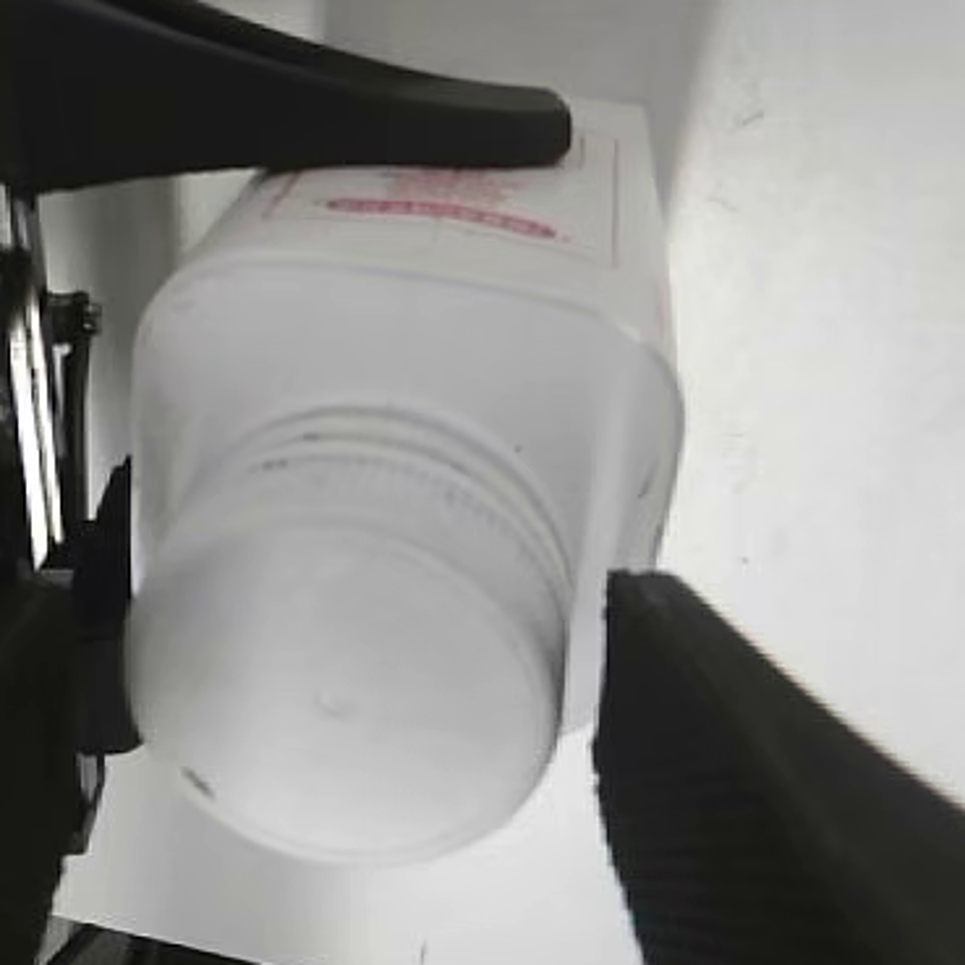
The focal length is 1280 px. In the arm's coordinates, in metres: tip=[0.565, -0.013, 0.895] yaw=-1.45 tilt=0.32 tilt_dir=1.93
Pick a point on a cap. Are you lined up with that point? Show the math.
Cap: pixel (359, 699)
Where the gripper would land: (338, 674)
Gap right in the image ≈ 0.003 m
Gap up in the image ≈ 0.002 m
Image right, in the arm's axes = (cos(yaw), sin(yaw)) = (cos(-1.45), sin(-1.45)) = (0.121, -0.993)
Image up, in the arm's axes = (-sin(yaw), cos(yaw)) = (0.993, 0.121)
Move = gap right × image right + gap up × image up = 0.003 × (0.121, -0.993) + 0.002 × (0.993, 0.121) = (0.002, -0.003) m
New position = tip + move = (0.565, -0.013) + (0.002, -0.003) = (0.567, -0.016) m
Distance to move = √(0.002² + (-0.003)²) = 0.004 m
Lined up (within 0.02 m)? 0.004 < 0.02, so yes
